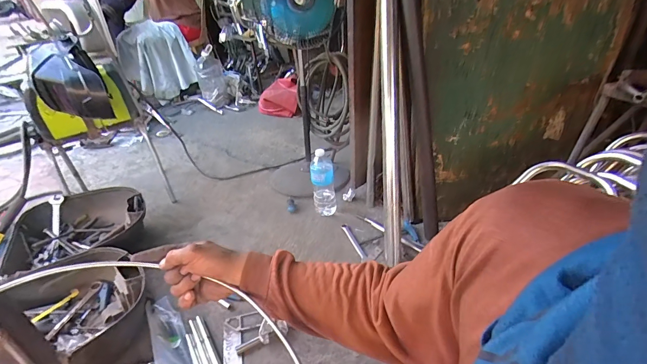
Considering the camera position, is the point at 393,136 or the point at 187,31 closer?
the point at 393,136

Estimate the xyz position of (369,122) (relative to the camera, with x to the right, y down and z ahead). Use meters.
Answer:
(0.155, -0.201, 1.159)

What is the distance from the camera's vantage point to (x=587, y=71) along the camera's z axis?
1109 mm

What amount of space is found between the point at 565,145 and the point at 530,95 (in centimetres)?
24.8

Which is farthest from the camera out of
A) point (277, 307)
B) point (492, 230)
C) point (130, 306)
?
point (130, 306)

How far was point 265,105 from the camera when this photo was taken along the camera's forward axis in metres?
2.09

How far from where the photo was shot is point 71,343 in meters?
0.84

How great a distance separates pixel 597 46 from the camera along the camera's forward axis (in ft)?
3.53

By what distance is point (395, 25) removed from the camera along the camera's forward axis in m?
0.88

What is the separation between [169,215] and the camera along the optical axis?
1356 mm

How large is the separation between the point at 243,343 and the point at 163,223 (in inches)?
27.02

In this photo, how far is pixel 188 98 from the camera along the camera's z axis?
230.2 cm

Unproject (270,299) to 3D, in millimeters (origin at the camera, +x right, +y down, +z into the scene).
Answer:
(-69, 154, 451)

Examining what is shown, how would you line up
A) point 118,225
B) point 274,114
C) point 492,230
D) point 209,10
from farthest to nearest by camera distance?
point 209,10, point 274,114, point 118,225, point 492,230

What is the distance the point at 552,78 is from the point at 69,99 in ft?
4.71

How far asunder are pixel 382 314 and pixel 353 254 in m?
0.70

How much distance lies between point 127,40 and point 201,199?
1425 millimetres

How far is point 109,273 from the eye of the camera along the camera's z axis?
3.274 feet

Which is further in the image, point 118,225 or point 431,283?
point 118,225

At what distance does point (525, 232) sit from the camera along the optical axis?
0.740 ft

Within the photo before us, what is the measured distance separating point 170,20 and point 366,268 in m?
2.31

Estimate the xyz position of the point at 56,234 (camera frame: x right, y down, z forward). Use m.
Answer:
(-0.892, 0.176, 1.144)

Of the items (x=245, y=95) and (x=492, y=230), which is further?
(x=245, y=95)
